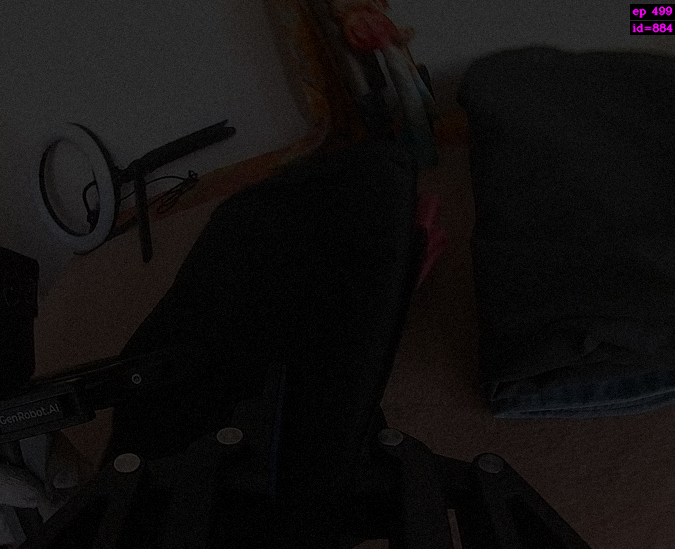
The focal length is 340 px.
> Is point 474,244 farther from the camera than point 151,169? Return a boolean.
False
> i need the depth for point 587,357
8.9 cm.
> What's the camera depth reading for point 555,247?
Somewhere near 11.9 cm.
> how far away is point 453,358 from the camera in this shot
Maybe 16.4 cm.
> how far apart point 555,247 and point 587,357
Best guess: 4.9 cm.
